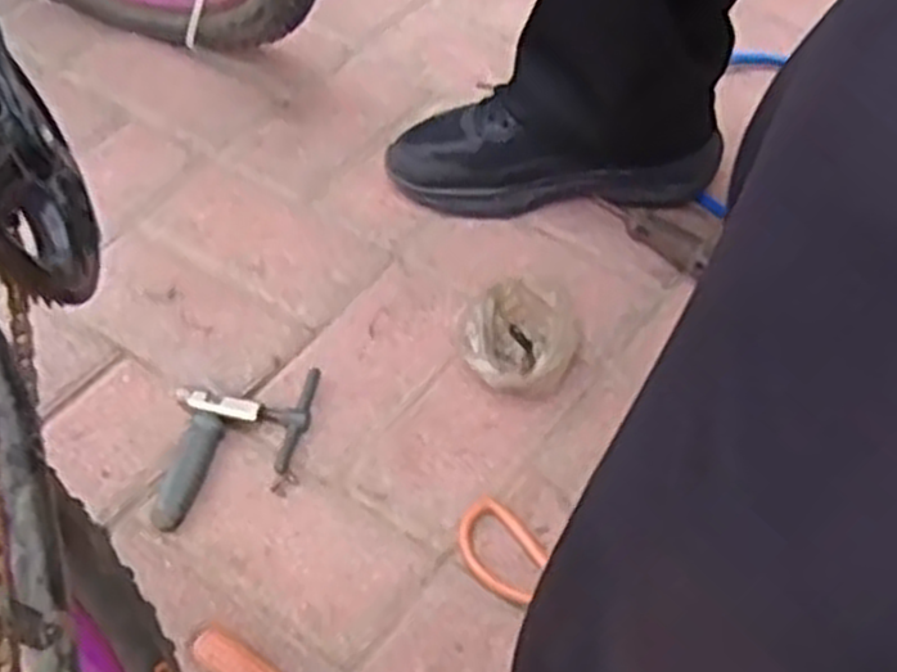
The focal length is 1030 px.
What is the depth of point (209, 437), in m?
0.707
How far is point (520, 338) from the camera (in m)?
0.740
